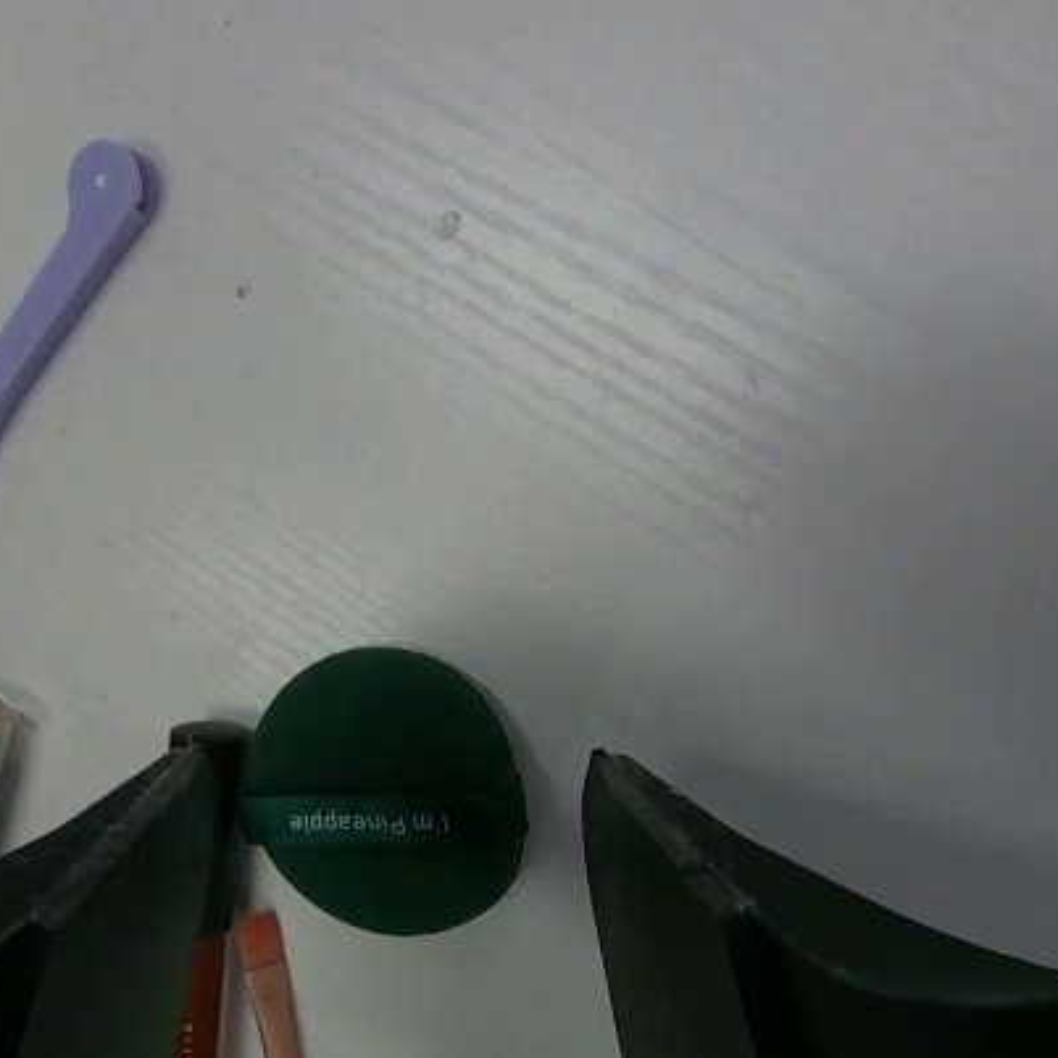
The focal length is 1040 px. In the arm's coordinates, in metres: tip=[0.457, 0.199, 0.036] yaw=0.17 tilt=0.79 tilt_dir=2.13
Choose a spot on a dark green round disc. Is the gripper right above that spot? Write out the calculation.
Dark green round disc: at (382, 777)
Where the gripper would land: (445, 736)
Error right in the image ≈ -0.011 m
Error up in the image ≈ -0.008 m
Image right, in the arm's axes = (cos(yaw), sin(yaw)) = (cos(0.17), sin(0.17)) = (0.986, 0.169)
Image up, in the arm's axes = (-sin(yaw), cos(yaw)) = (-0.169, 0.986)
Move = error right × image right + error up × image up = -0.011 × (0.986, 0.169) + (-0.008) × (-0.169, 0.986) = (-0.009, -0.010) m
Goal = tip + move = (0.457, 0.199) + (-0.009, -0.010) = (0.448, 0.189) m
Distance to move = √((-0.009)² + (-0.010)²) = 0.013 m
Lined up (within 0.02 m)? 0.013 < 0.02, so yes
